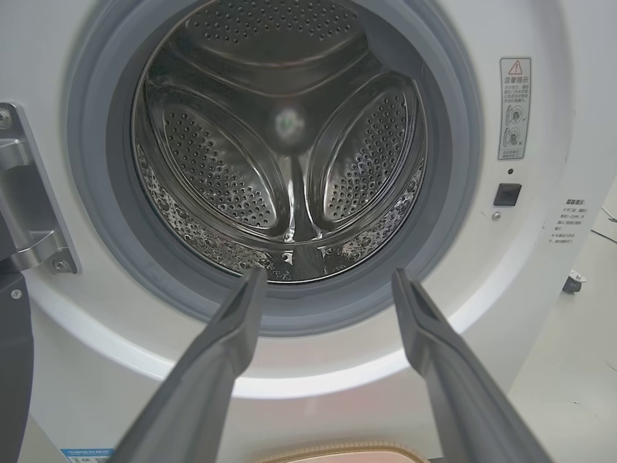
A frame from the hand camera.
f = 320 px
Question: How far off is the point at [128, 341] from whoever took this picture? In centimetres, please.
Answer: 31.9 cm

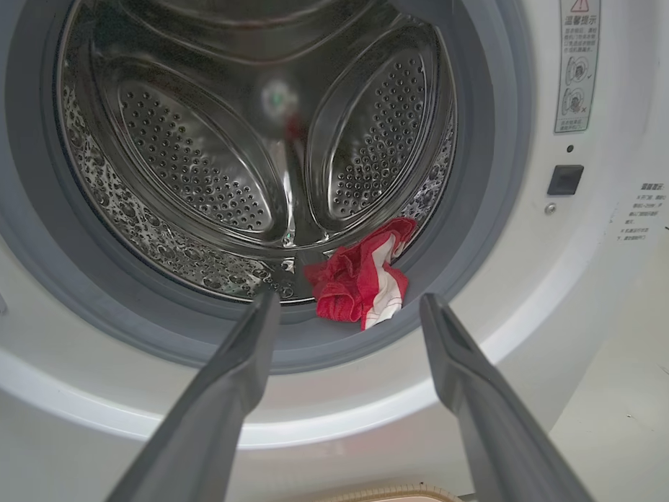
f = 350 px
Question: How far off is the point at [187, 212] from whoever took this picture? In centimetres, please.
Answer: 59.2 cm

